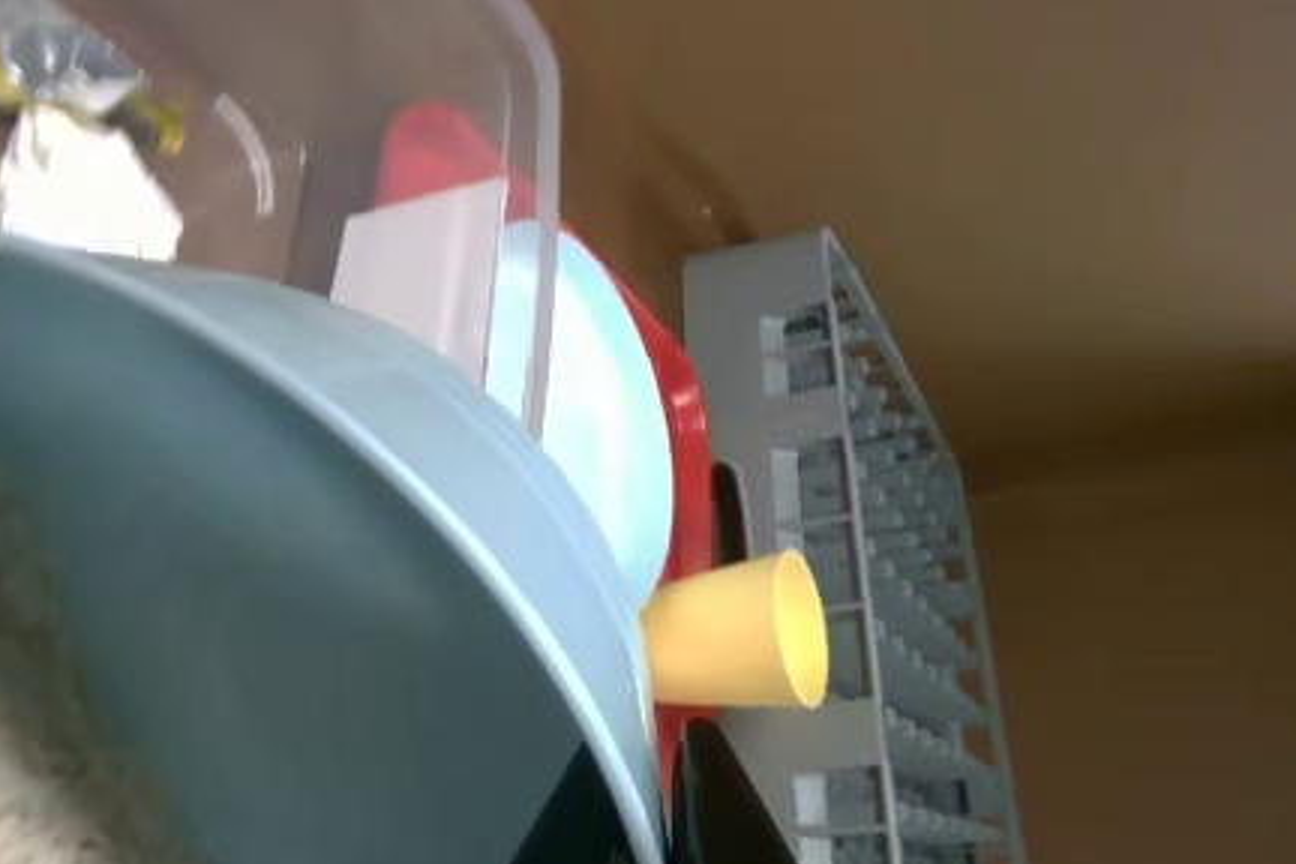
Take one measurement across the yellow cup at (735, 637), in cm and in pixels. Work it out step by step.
Real size ≈ 6.4 cm
Edge pixels: (735, 565), (735, 703)
Size in the image = 703 - 565 = 138 px
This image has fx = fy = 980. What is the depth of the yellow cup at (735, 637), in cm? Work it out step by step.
Distance = focal length * real size / size in the image = 980 * 6.4 / 138 = 45.4 cm
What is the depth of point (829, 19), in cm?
59.9
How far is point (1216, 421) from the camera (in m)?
1.066
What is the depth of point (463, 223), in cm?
29.2
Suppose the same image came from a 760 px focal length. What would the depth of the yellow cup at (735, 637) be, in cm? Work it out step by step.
Distance = focal length * real size / size in the image = 760 * 6.4 / 138 = 35.2 cm
